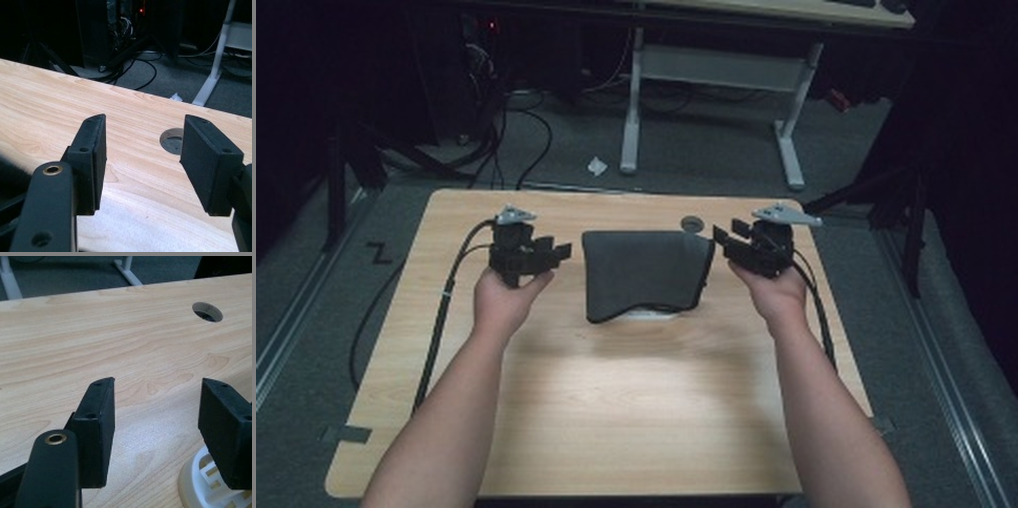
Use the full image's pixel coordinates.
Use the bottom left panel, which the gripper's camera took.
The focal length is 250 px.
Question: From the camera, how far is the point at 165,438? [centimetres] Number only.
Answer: 22.5

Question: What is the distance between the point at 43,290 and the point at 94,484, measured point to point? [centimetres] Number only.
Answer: 147.3

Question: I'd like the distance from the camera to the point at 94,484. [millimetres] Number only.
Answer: 79

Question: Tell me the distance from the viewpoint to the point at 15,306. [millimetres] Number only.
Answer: 298

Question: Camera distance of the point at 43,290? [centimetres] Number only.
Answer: 137.9

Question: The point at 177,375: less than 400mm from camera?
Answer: Yes

